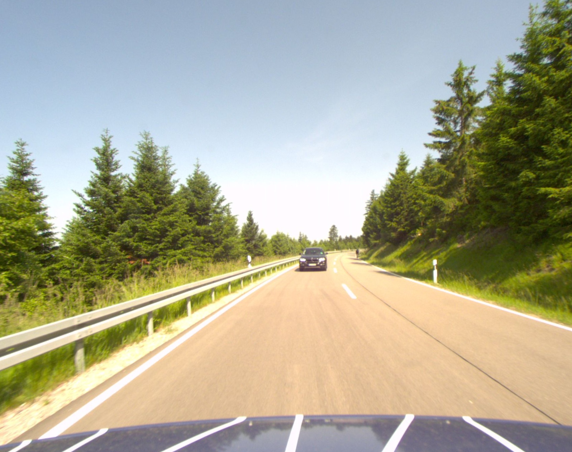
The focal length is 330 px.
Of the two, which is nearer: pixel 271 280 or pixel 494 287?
pixel 494 287

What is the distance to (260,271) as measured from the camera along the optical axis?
17.8 metres

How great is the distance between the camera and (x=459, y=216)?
74.8 ft

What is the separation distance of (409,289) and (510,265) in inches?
170

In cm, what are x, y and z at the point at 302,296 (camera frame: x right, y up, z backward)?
(61, -253, -1150)

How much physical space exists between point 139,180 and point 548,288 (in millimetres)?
21870

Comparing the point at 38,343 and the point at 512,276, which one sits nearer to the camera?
the point at 38,343

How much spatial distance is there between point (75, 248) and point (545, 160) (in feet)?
79.7

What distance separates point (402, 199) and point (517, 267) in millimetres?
26765

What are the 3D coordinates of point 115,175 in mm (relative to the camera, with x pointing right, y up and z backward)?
(-10735, 3073, -21479)

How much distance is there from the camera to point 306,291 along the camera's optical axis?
12.6m

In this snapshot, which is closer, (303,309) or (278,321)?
(278,321)

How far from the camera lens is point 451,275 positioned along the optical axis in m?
16.7

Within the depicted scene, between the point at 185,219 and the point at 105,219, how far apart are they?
15.1 feet

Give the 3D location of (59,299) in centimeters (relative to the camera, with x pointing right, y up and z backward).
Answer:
(-1342, -439, -1968)

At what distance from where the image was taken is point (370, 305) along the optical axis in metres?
9.06

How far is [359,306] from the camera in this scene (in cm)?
906

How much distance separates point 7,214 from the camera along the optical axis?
389 inches

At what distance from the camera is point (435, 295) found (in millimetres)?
10942

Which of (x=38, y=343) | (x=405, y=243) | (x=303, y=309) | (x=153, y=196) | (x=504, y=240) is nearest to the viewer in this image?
(x=38, y=343)

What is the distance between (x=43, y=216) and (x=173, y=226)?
1132cm

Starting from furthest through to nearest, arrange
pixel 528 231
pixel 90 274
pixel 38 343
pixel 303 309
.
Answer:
1. pixel 90 274
2. pixel 528 231
3. pixel 303 309
4. pixel 38 343

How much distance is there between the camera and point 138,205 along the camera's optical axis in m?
20.5
